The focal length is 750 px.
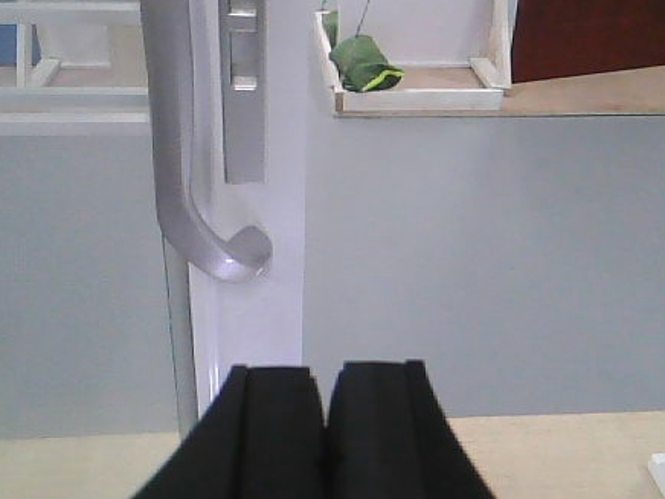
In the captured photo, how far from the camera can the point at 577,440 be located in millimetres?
1382

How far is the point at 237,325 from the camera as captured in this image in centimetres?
53.5

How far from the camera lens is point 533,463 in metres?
1.337

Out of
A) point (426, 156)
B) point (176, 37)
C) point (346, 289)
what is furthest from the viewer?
point (426, 156)

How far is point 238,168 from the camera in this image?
470 millimetres

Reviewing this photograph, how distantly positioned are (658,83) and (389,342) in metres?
1.989

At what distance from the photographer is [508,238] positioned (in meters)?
2.034

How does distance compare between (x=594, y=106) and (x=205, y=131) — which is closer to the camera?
(x=205, y=131)

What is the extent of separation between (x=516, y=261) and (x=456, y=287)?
0.677ft

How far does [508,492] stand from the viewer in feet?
4.205

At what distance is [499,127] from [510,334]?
1167 millimetres

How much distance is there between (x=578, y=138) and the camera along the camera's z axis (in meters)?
2.591

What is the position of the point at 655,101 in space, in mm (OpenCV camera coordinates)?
(1211, -557, 2846)

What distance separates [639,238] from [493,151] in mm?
601

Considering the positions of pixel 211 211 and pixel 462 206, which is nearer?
pixel 211 211

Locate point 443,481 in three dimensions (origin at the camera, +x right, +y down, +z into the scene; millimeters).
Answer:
(13, 27, 88)

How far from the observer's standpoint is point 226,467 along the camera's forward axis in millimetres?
89

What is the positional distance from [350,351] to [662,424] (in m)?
0.614

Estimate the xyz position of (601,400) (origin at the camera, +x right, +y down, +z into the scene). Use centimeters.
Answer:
(53.5, 30.0, 152.5)

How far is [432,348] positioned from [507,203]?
71.2 centimetres

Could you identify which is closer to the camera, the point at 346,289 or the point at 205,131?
the point at 205,131

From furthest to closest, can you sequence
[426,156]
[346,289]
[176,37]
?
[426,156], [346,289], [176,37]

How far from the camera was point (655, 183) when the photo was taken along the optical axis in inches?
91.14
